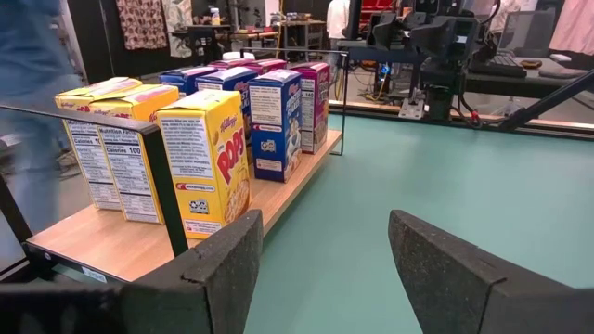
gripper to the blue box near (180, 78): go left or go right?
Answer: left
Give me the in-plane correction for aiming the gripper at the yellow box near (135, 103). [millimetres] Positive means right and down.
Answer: [-147, -23]
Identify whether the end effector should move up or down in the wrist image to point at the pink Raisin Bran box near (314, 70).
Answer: up
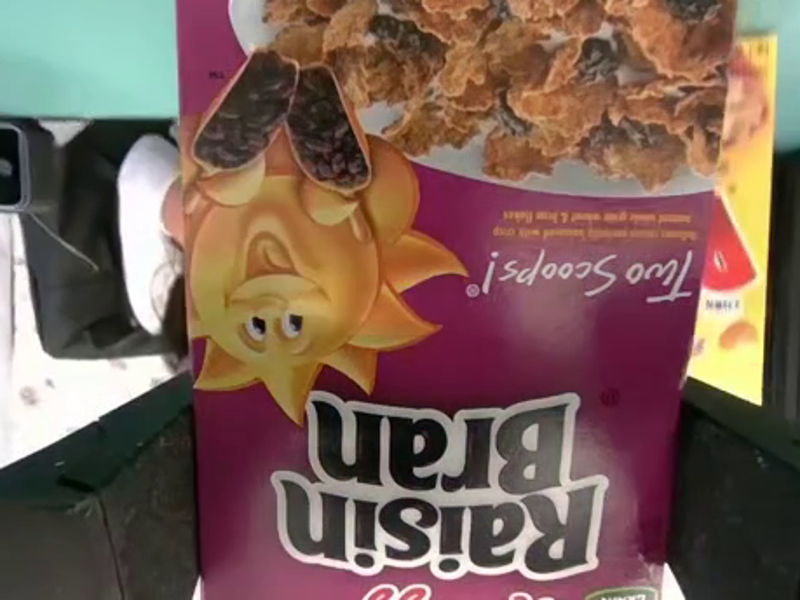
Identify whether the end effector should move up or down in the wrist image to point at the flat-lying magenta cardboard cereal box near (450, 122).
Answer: up
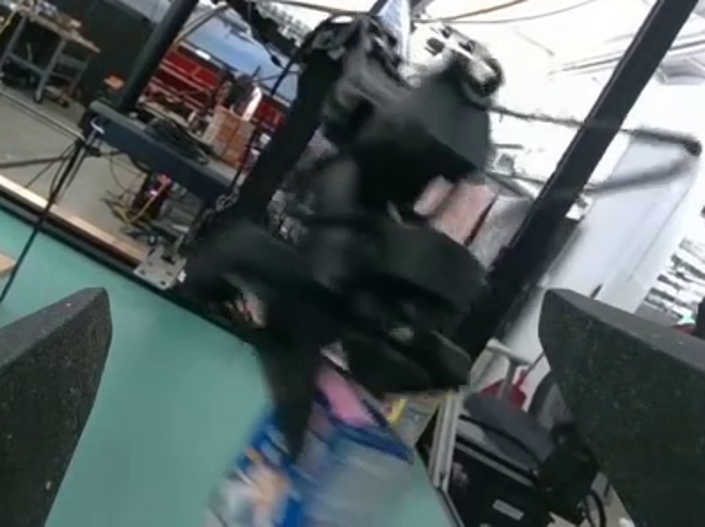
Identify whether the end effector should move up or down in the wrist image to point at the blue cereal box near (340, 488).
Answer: down
